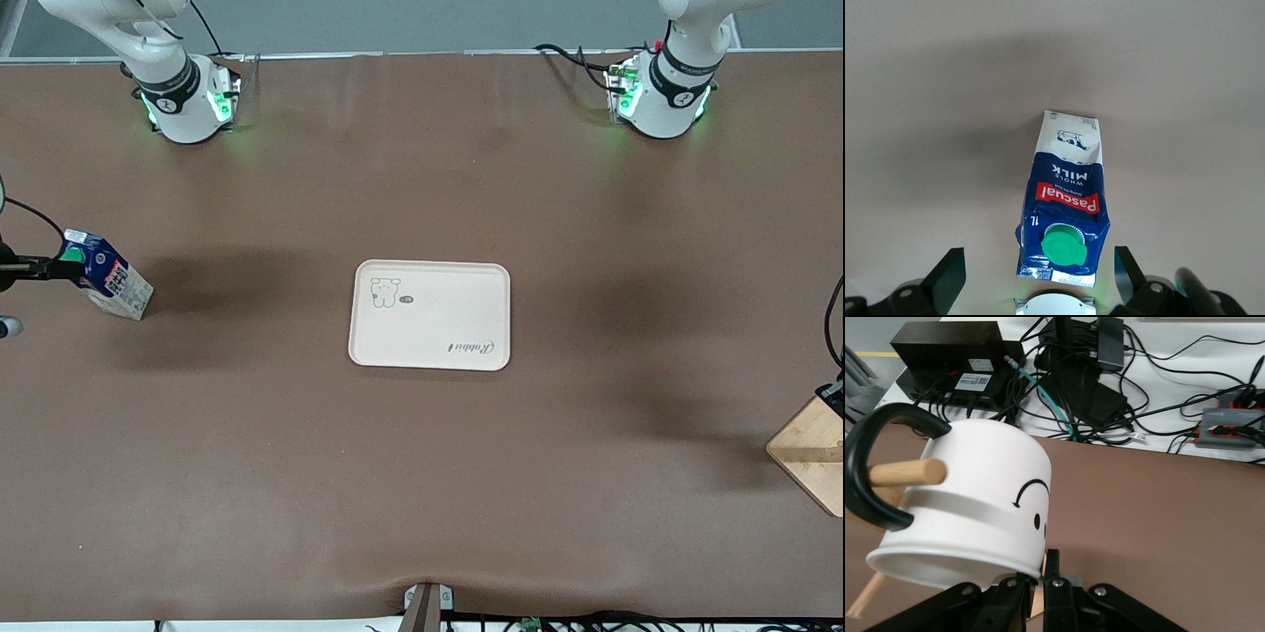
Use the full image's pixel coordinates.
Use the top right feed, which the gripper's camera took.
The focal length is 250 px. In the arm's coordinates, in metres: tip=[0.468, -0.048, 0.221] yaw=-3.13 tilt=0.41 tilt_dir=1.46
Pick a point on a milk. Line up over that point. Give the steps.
Milk: at (1065, 210)
Going straight down, the gripper lands at: (1044, 208)
Offset right in the image ~ 0.017 m
Offset up in the image ~ -0.004 m
Image right, in the arm's axes = (cos(yaw), sin(yaw)) = (cos(-3.13), sin(-3.13)) = (-1.000, -0.012)
Image up, in the arm's axes = (-sin(yaw), cos(yaw)) = (0.012, -1.000)
Move = offset right * image right + offset up * image up = 0.017 * (-1.000, -0.012) + (-0.004) * (0.012, -1.000) = (-0.017, 0.004) m
Goal = tip + move = (0.468, -0.048) + (-0.017, 0.004) = (0.451, -0.044) m
Length of the move = sqrt((-0.017)**2 + 0.004**2) = 0.017 m
Already lined up (within 0.02 m)? 0.017 < 0.02, so yes
